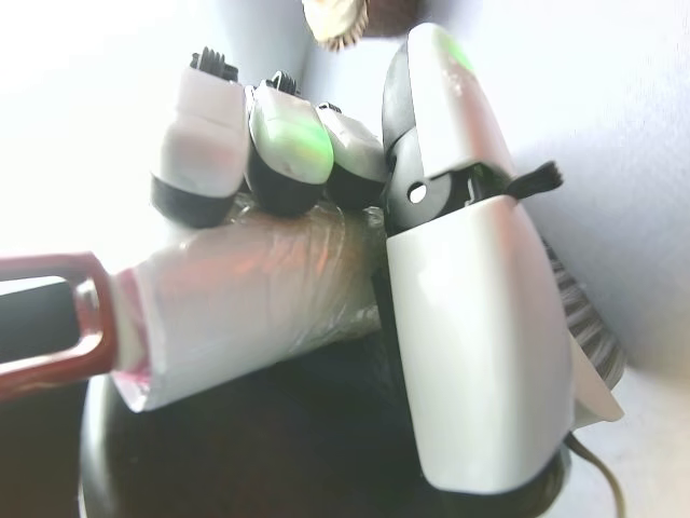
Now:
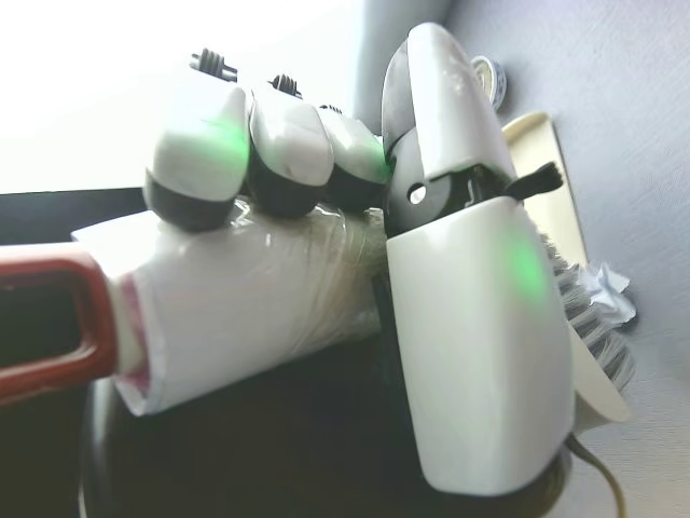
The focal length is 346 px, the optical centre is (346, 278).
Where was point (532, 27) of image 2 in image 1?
[366, 112]
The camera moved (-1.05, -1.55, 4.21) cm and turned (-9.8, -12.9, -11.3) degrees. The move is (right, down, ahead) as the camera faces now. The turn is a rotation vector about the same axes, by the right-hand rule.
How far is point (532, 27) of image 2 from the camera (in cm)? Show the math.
Match in image 1: (366, 112)
Lens distortion: too large to triangulate
Estimated depth: about 23.5 cm
